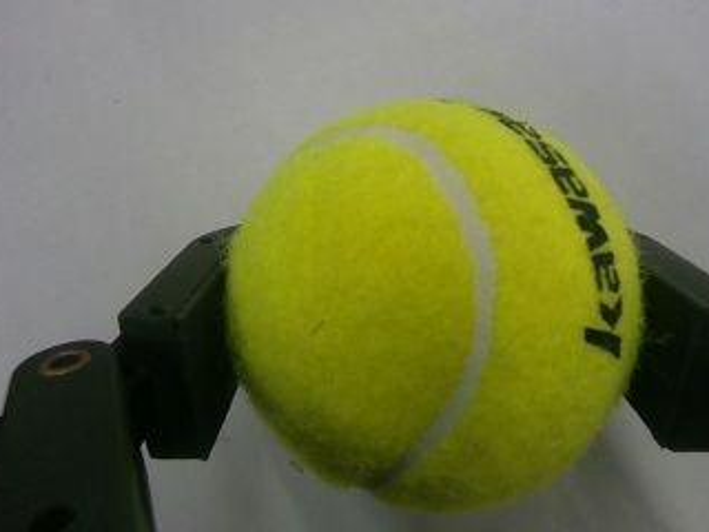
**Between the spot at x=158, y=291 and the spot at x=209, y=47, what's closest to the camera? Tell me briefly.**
Looks like the spot at x=158, y=291.

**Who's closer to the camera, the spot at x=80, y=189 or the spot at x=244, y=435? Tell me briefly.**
The spot at x=244, y=435, it seems.

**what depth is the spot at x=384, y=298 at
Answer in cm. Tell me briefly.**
It's about 6.3 cm away.

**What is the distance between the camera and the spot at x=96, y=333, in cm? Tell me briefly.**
The camera is 13.3 cm from the spot at x=96, y=333.

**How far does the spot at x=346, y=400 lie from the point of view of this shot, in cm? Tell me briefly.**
Looks like 6.6 cm.

